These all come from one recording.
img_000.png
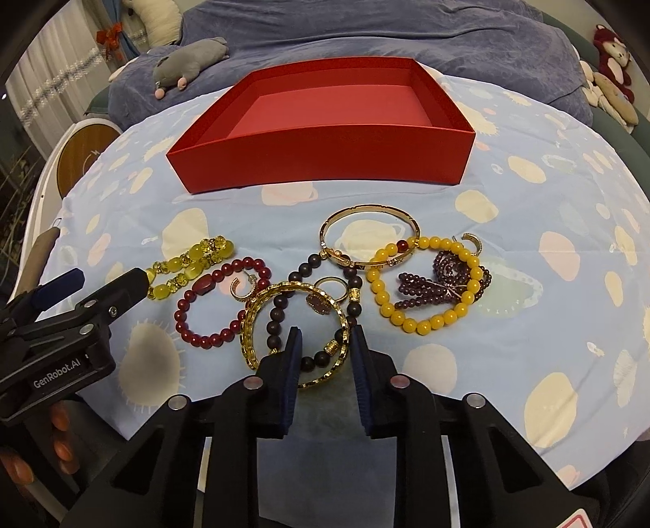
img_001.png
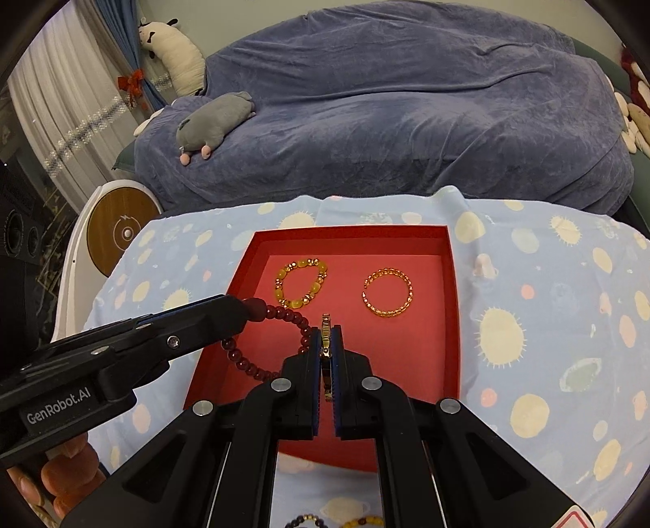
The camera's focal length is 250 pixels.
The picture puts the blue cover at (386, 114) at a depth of 0.684 m.
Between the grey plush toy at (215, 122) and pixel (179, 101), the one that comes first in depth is the grey plush toy at (215, 122).
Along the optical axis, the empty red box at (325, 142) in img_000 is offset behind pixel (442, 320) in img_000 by 0.037 m.
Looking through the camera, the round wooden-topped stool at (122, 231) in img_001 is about 0.862 m away.
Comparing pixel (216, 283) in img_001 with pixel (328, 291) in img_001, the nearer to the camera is pixel (328, 291) in img_001.
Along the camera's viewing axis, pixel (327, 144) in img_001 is 0.725 m out.
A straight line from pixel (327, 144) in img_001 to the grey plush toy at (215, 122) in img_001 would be 0.534 m long.
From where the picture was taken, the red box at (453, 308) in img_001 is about 0.207 m away.
